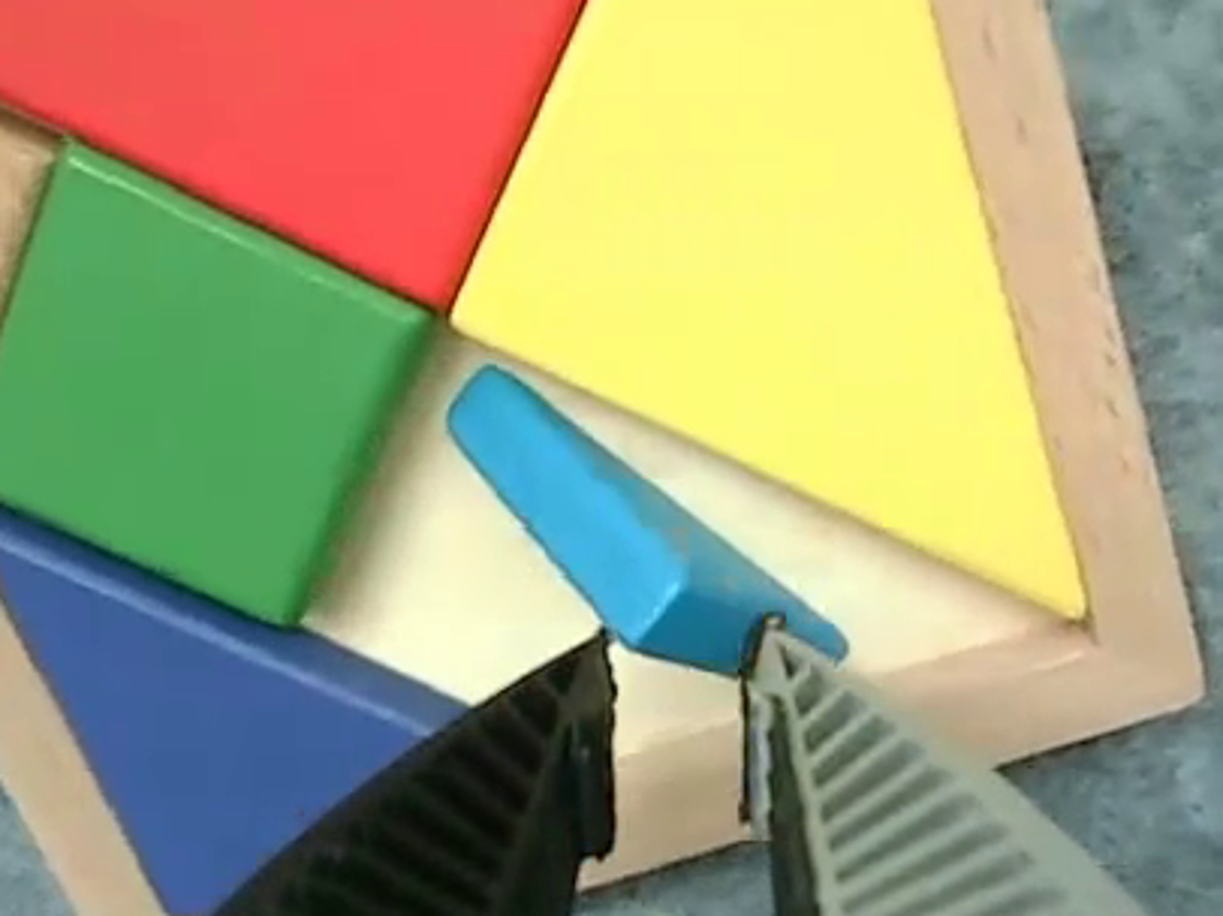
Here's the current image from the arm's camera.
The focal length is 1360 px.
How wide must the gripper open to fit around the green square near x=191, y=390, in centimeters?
3.6 cm
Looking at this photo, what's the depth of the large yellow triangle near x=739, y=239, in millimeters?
122 mm
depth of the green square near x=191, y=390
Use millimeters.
127 mm
